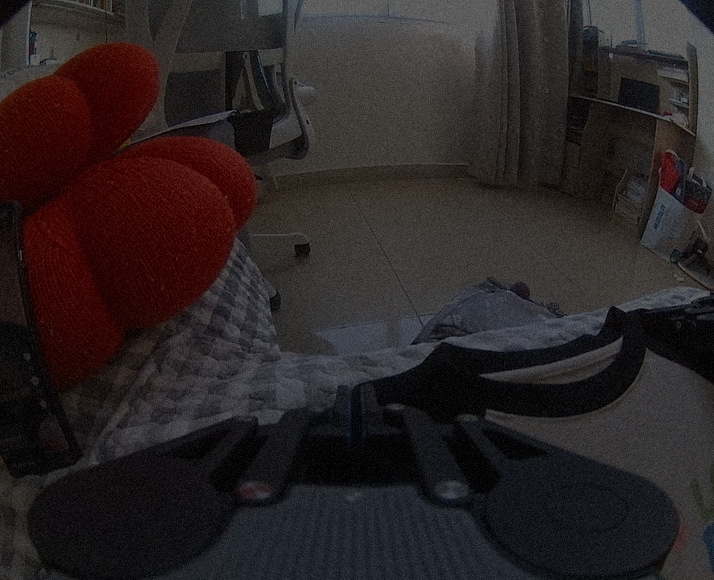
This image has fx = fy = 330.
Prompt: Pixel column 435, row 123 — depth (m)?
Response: The depth is 1.779 m.

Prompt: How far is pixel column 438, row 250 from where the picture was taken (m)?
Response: It's about 1.170 m away.

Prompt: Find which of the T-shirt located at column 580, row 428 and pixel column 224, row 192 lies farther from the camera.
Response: It's pixel column 224, row 192.

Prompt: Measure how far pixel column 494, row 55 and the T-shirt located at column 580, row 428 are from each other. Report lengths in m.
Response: I get 2.007 m.

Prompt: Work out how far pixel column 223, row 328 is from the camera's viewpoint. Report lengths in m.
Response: About 0.295 m.

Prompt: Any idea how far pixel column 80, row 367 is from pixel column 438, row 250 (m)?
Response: Looks like 1.153 m.

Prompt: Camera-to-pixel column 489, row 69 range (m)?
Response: Its depth is about 1.375 m.

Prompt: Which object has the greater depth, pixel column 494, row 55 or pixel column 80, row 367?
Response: Probably pixel column 494, row 55.

